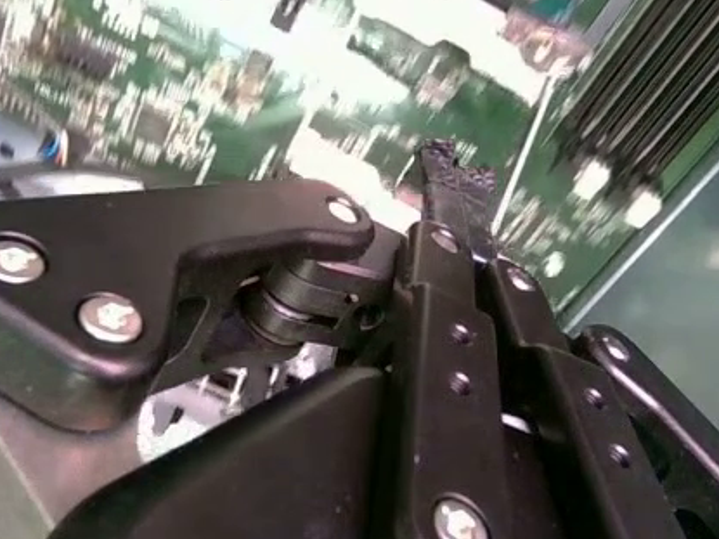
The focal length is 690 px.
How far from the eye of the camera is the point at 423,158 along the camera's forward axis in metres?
0.160

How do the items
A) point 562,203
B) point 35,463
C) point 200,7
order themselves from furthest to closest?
1. point 562,203
2. point 200,7
3. point 35,463

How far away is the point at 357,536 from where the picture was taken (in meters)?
0.066

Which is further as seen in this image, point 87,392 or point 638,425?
point 638,425

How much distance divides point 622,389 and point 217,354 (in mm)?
64

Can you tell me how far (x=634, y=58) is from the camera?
0.657ft

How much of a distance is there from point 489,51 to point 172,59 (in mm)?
100

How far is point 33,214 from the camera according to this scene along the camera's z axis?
7.9cm

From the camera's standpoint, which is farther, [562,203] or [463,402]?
[562,203]

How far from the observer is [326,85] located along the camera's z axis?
21.8 centimetres

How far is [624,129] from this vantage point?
0.698 feet

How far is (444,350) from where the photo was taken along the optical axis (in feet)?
0.288

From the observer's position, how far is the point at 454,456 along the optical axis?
0.233 ft

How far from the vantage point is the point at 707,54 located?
198mm

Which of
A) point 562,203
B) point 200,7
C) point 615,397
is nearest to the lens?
point 615,397

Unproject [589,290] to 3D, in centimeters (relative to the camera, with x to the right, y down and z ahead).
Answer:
(8.5, 0.8, 25.1)

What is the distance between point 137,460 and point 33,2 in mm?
189

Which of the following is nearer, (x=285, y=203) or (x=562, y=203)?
(x=285, y=203)

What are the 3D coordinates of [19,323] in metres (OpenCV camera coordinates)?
(-0.032, 0.005, 0.066)

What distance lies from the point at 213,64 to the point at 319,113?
0.036m

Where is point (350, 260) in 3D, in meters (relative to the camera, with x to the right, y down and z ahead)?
(-0.001, -0.001, 0.113)
